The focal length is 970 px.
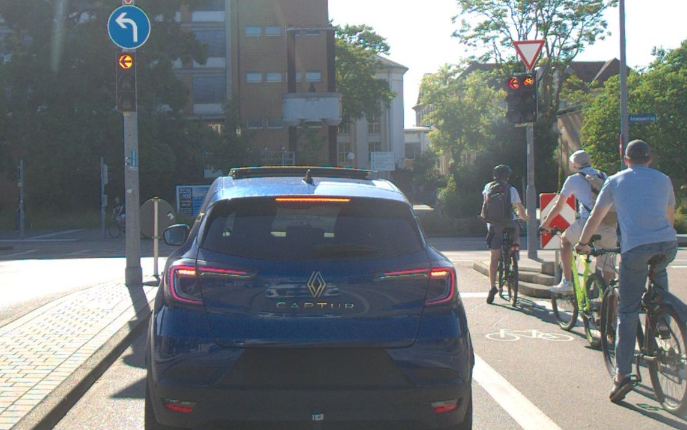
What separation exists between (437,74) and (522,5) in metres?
12.9

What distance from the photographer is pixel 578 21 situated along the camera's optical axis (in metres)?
65.0

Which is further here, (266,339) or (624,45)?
(624,45)

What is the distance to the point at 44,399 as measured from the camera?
21.3ft

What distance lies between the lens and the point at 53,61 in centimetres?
4931

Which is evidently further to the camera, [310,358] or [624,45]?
[624,45]

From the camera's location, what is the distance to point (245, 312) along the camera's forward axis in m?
4.86

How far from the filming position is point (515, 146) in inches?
1550

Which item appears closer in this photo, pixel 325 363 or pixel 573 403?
pixel 325 363

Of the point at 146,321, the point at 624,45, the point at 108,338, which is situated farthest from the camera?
the point at 624,45

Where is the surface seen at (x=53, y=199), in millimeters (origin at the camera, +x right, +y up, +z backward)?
(-18790, 958, -61964)

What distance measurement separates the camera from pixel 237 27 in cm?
7881

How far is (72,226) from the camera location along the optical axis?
49.9 meters

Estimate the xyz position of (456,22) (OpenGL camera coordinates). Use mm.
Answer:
(8171, 13202, -69748)

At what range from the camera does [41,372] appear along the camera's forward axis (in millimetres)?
7284

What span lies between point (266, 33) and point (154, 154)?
28.8 metres

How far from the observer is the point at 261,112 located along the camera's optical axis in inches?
3113

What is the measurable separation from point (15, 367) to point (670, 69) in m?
43.8

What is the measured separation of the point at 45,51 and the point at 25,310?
40.2 meters

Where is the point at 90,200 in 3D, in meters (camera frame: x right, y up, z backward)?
(-16.16, 0.89, -61.35)

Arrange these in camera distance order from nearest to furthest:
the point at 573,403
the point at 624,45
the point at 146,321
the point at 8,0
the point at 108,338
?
the point at 573,403
the point at 108,338
the point at 146,321
the point at 624,45
the point at 8,0

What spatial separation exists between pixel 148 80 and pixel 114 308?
44.3 metres

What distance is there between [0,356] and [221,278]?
3819 millimetres
